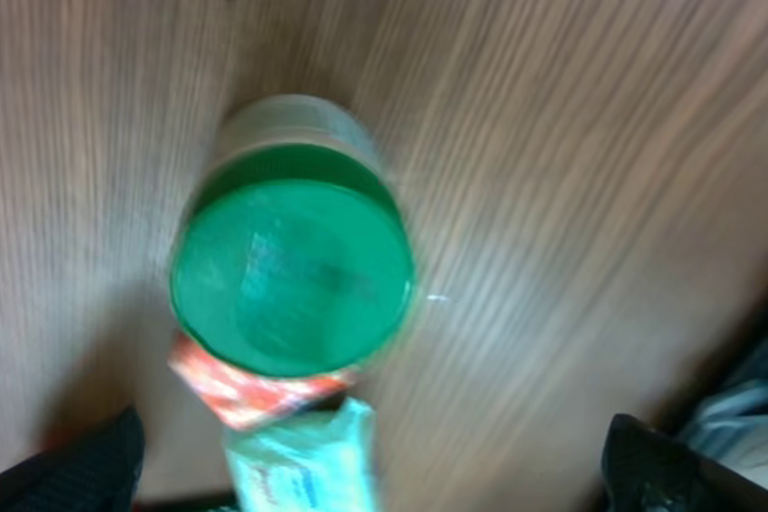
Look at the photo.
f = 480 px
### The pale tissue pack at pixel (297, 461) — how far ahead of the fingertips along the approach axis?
Approximately 11.4cm

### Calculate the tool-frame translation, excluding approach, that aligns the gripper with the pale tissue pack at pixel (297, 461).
Left 4.1cm; down 13.2cm

